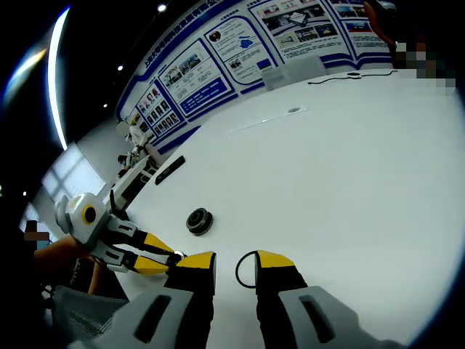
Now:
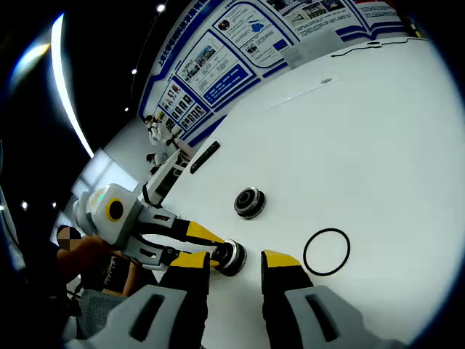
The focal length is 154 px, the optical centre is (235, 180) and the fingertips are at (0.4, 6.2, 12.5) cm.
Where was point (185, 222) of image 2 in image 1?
[144, 233]
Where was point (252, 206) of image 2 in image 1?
[200, 225]
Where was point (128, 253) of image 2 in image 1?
[96, 254]
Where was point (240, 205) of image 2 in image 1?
[190, 223]
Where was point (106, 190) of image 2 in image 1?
[83, 197]
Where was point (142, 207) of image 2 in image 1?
[110, 217]
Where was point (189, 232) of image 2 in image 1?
[147, 241]
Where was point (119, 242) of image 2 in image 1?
[90, 242]
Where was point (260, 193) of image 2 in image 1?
[208, 214]
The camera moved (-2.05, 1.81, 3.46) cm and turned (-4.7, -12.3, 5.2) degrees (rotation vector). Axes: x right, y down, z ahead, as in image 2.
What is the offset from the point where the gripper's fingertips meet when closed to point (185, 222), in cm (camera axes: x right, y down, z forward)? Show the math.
In image 1: (144, 233)
Lens distortion: too large to triangulate
Depth ≈ 18.1 cm
Right of the camera ≈ -6.2 cm
Down from the camera ≈ 5.3 cm
Offset = (right, down, depth) - fingertips = (-6.2, 5.3, 18.1) - (0.4, 6.2, 12.5) = (-6.6, -0.9, 5.6) cm
Between the fingers? no
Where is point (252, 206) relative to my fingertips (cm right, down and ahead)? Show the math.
In image 1: (200, 225)
Lens distortion: too large to triangulate
Depth ≈ 19.1 cm
Right of the camera ≈ 2.1 cm
Down from the camera ≈ 3.4 cm
Offset = (right, down, depth) - fingertips = (2.1, 3.4, 19.1) - (0.4, 6.2, 12.5) = (1.7, -2.8, 6.6) cm
Between the fingers? no
